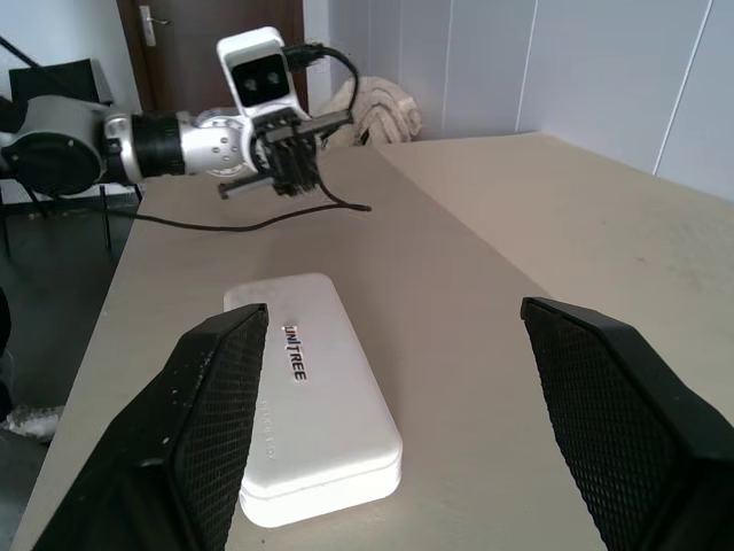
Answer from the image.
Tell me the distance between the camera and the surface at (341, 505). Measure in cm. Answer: The surface at (341, 505) appears at a camera distance of 24.0 cm.
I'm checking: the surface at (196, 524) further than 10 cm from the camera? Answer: no
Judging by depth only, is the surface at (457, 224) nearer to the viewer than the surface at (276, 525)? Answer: no
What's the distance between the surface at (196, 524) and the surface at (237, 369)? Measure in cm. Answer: The distance of the surface at (196, 524) from the surface at (237, 369) is about 2.6 cm.
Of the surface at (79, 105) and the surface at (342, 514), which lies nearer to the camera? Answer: In this photo, of the surface at (79, 105) and the surface at (342, 514), the one closer to the camera is the surface at (342, 514).
